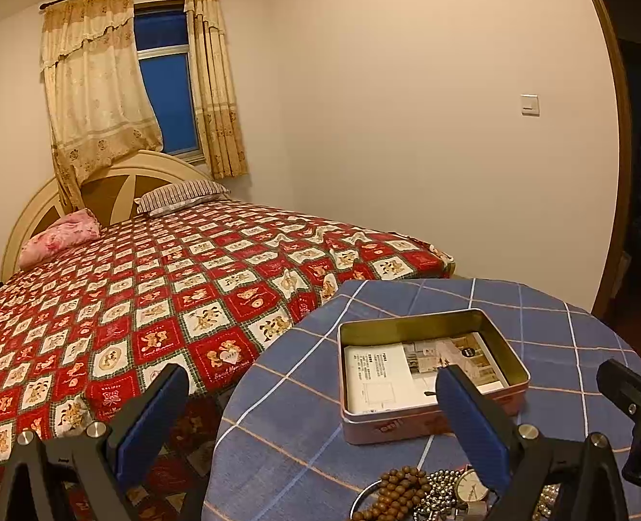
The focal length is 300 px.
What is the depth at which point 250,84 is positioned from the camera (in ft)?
7.006

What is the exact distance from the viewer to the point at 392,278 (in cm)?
57.3

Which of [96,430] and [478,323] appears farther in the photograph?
[478,323]

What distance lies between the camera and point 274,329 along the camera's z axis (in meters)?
0.458

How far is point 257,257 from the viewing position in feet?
2.406

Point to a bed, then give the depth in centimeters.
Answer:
[174,296], 55.8 centimeters

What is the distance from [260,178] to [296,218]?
1.534m

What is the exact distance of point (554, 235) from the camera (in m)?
1.038

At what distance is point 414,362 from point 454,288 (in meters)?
0.196

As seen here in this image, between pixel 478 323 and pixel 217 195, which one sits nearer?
pixel 478 323

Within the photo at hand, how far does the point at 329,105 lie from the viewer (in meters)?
1.888

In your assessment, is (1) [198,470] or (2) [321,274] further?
(2) [321,274]

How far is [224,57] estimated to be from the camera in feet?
6.155

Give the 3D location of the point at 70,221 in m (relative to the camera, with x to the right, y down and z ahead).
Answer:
(-1.538, -0.276, 1.344)

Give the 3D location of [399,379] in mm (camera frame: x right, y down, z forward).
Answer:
(95, 138, 321)

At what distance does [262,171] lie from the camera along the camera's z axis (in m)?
2.446

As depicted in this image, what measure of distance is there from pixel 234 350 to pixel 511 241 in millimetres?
1370

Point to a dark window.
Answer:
[169,98]

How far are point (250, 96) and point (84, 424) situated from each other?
98.57 inches
